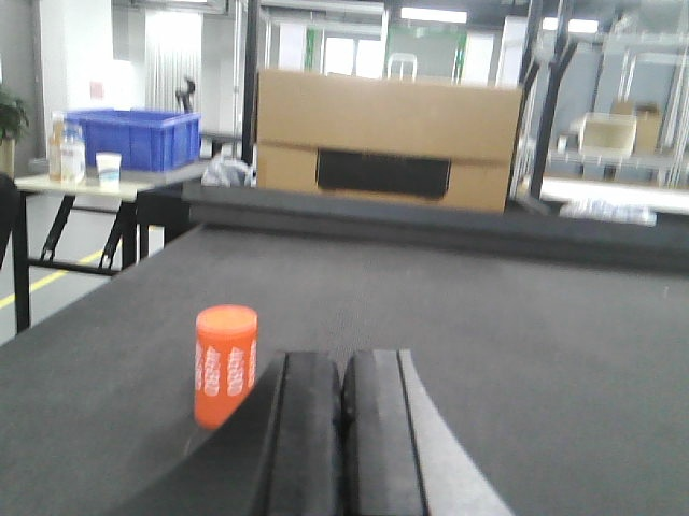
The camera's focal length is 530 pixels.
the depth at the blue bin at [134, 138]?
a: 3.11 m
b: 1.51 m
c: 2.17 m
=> b
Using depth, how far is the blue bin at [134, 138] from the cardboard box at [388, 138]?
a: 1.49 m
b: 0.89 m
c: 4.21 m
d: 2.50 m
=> b
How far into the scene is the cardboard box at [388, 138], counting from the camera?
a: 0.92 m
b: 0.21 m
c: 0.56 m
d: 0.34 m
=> a
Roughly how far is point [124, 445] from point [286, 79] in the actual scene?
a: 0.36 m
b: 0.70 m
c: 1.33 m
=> b
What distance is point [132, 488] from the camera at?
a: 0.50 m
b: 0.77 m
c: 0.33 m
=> c
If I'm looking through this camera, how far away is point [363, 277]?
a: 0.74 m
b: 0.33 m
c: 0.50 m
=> a
